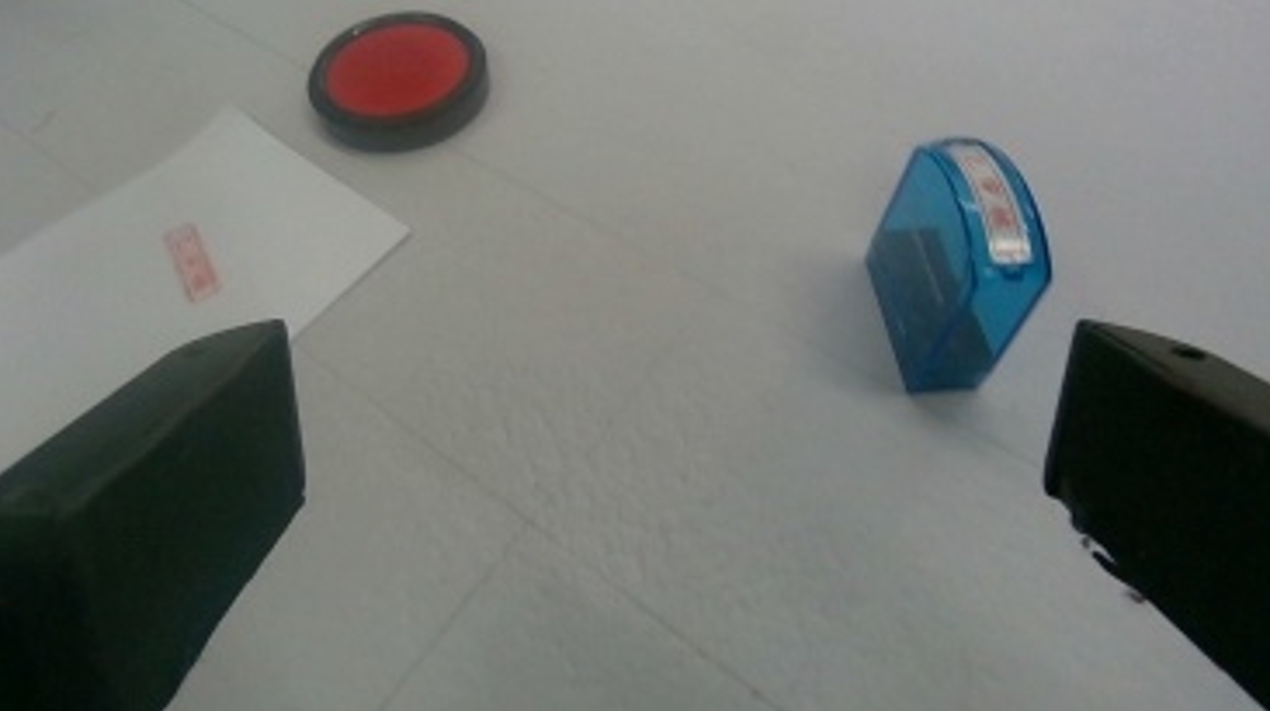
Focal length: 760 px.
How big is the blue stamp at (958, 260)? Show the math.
True span ≈ 6.1 cm
Opposite edges: (925, 148), (991, 367)
Span in the image = √((991 - 925)² + (367 - 148)²) = 229 px
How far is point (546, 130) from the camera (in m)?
0.285
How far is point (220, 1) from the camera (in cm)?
34.4
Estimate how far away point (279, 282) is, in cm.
25.0
